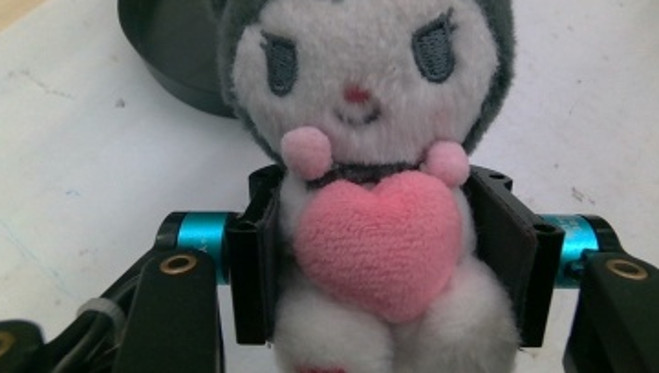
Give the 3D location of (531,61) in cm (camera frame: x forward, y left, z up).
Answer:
(27.0, -14.1, 8.7)

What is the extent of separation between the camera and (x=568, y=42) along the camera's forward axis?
0.278 meters

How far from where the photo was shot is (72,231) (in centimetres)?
21.5

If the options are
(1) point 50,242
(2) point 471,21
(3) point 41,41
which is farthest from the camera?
(3) point 41,41

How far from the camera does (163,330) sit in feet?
0.178

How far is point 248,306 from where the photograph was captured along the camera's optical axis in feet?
0.239

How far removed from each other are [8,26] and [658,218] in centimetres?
44.3

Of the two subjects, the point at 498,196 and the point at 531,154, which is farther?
the point at 531,154

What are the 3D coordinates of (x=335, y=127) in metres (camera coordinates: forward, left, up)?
(0.061, -0.001, 0.009)

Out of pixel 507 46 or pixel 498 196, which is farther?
pixel 498 196

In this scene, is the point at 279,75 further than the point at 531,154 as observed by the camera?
No

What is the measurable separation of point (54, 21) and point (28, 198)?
118 mm

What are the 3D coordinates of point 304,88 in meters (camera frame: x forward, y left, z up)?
(0.061, 0.004, 0.015)

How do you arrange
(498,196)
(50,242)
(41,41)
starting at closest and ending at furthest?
(498,196)
(50,242)
(41,41)

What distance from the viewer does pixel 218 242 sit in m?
0.079

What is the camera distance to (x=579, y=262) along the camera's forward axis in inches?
3.02

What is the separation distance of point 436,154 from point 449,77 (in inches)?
0.47

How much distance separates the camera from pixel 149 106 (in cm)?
23.9

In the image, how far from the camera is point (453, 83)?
6.1 centimetres

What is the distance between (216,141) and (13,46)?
0.142 metres

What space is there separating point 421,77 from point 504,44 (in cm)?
1.6

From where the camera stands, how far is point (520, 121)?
0.255 m

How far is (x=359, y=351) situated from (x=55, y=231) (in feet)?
0.705
